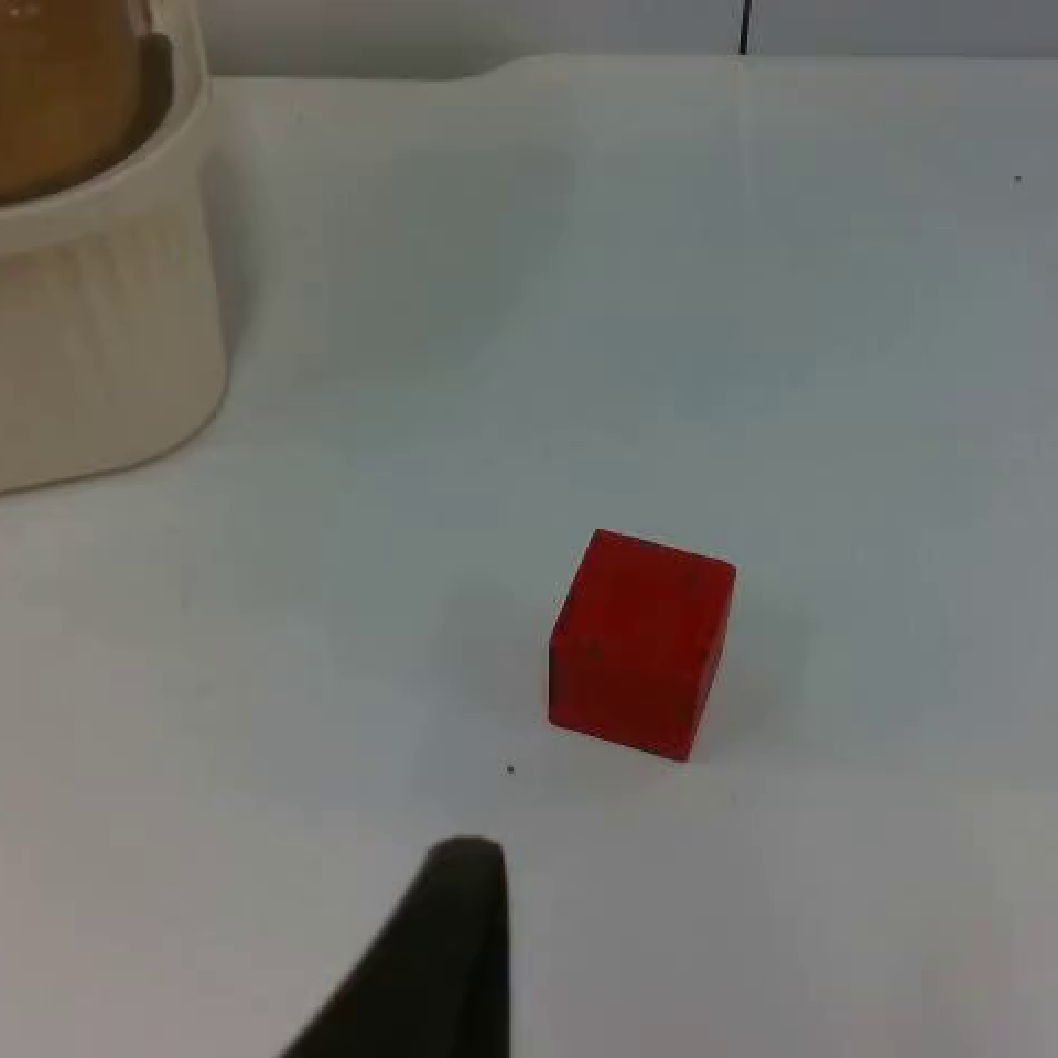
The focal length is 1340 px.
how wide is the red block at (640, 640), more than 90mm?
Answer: No.
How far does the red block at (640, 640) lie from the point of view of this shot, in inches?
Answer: The depth is 16in.
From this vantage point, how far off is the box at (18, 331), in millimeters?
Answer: Around 454mm.
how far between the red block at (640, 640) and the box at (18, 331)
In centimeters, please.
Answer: Looks like 23cm.
